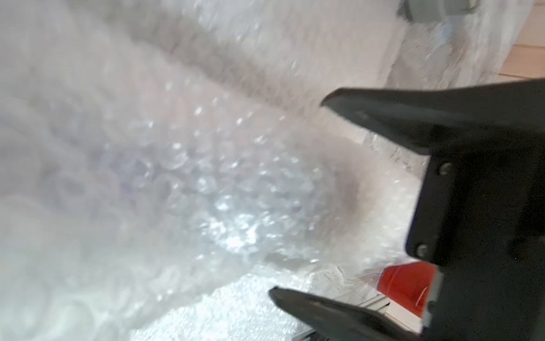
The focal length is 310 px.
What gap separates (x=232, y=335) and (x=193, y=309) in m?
0.074

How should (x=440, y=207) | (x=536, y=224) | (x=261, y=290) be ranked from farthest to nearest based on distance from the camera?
(x=261, y=290)
(x=440, y=207)
(x=536, y=224)

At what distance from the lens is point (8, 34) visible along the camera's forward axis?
83 mm

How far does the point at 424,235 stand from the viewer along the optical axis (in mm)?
165

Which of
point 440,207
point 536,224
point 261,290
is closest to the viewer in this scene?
point 536,224

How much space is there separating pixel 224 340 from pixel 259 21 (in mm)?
227

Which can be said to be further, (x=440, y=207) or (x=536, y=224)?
(x=440, y=207)

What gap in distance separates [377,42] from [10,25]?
0.815 feet

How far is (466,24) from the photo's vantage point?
417mm

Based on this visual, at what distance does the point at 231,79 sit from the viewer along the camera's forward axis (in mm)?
160

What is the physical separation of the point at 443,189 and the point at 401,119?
0.128 feet

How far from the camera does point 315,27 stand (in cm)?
20.1

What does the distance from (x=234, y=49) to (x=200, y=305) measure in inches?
6.22

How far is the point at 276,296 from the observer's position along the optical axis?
0.541 ft

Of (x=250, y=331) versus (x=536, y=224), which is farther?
(x=250, y=331)

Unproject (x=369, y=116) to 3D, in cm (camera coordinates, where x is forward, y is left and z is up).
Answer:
(15.9, -4.3, 2.3)

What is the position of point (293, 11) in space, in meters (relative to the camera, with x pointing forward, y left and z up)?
(0.181, -0.009, 0.080)

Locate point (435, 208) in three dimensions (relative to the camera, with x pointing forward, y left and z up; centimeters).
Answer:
(16.5, -7.4, -1.8)

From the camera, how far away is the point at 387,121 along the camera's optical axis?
15.9 cm

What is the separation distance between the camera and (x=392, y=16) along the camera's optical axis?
274 millimetres

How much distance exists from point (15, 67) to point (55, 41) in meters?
0.015

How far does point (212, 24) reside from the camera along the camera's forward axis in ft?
0.463
